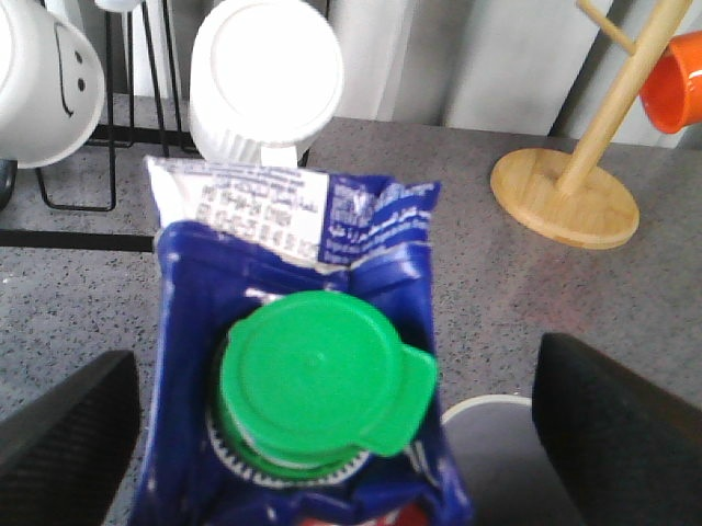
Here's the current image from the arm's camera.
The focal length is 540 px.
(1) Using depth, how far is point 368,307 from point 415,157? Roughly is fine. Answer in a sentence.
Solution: Point 368,307 and point 415,157 are 0.42 meters apart.
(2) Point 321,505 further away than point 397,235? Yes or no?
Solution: No
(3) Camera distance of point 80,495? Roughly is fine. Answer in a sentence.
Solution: The depth of point 80,495 is 0.08 meters.
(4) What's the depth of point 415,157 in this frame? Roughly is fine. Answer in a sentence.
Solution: From where the picture was taken, point 415,157 is about 0.50 meters away.
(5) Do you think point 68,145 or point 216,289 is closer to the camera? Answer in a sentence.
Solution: Of point 68,145 and point 216,289, the lower depth value goes to point 216,289.
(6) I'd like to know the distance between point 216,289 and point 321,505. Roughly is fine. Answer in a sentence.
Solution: Going straight from point 216,289 to point 321,505 covers 0.04 meters.
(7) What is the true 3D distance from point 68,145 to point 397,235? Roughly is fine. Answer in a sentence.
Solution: The distance from point 68,145 to point 397,235 is 0.28 meters.
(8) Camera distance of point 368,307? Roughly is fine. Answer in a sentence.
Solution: From the viewpoint of this photo, point 368,307 is 0.09 meters away.
